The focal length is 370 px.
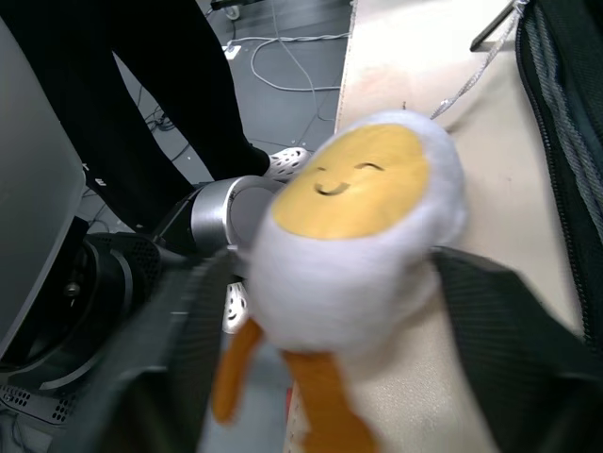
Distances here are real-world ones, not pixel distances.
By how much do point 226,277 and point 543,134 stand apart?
0.404ft

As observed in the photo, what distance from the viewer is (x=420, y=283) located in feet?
0.356

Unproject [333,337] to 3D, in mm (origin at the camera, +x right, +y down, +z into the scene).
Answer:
(8, 30, 99)

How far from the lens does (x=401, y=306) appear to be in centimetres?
10.6

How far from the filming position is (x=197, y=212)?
0.318m

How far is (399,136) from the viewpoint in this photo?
12.6 centimetres

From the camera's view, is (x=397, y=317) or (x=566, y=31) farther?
(x=566, y=31)

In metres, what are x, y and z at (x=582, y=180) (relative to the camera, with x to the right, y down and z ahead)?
(0.089, -0.014, 0.115)

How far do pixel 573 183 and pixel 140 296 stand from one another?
0.211 meters

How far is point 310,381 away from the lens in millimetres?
100

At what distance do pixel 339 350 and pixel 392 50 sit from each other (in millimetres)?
174

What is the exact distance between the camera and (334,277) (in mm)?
98

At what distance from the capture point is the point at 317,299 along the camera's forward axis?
0.323 ft

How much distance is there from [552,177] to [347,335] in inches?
3.61

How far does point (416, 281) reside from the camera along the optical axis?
107 millimetres

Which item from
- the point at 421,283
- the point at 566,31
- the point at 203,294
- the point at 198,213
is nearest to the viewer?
the point at 203,294

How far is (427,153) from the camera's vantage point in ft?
0.392

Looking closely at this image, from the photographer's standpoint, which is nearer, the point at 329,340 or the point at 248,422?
the point at 329,340

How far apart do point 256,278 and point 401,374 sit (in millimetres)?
53

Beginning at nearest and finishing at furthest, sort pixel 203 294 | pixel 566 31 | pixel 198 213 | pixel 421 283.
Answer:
pixel 203 294 < pixel 421 283 < pixel 566 31 < pixel 198 213

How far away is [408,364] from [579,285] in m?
0.056

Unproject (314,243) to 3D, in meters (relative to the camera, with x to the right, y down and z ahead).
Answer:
(0.004, 0.005, 0.103)
